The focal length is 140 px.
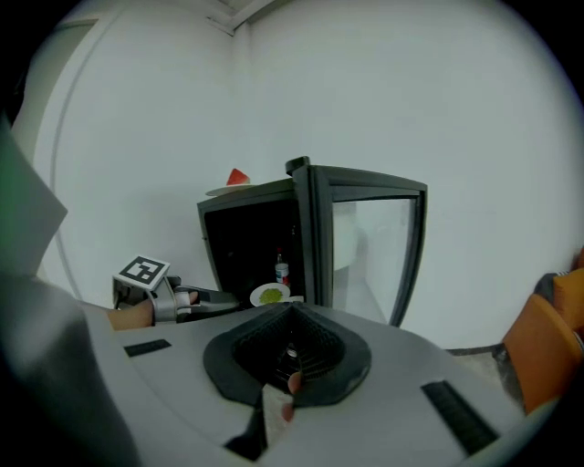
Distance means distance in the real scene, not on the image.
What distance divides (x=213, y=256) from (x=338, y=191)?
0.401 meters

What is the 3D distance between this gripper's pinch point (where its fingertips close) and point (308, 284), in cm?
6.9

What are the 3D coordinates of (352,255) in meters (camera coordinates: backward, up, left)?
(-0.235, -0.039, -0.108)

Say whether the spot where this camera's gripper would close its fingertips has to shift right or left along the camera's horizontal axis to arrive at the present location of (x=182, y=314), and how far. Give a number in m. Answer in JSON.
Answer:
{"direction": "left", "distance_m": 0.138}

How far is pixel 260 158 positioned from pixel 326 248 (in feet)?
2.424

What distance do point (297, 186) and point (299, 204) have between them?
0.022 metres

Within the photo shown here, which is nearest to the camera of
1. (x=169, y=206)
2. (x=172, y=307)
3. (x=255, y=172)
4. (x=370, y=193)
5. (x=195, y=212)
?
(x=172, y=307)

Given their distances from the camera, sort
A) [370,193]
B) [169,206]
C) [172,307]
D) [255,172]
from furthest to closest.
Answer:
1. [255,172]
2. [169,206]
3. [370,193]
4. [172,307]

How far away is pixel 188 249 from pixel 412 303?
1080mm

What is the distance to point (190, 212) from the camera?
57.1cm

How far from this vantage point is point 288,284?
2.062 feet

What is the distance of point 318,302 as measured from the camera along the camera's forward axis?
168 mm

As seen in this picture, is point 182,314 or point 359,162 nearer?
point 182,314

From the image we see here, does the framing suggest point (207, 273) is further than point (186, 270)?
Yes

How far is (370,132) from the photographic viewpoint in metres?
0.428

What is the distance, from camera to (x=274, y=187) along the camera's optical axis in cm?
22.3

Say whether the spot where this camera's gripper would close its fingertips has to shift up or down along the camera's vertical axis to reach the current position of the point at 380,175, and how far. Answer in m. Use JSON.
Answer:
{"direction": "up", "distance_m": 0.139}

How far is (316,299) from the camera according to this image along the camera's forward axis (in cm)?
16.9

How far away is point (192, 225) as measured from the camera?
588 mm

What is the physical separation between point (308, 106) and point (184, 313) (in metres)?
0.826

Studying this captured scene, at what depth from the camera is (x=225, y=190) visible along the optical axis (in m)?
0.276

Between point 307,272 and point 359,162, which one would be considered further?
point 359,162

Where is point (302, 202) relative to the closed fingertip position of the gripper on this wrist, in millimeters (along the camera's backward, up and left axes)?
(-48, 90, -18)

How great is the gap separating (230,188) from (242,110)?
0.810 meters

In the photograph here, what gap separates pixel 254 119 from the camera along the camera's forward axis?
0.656 metres

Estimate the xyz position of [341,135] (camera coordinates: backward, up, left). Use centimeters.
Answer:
(-48.7, 41.5, -20.5)

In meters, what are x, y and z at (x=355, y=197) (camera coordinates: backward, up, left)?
(-0.180, 0.052, -0.088)
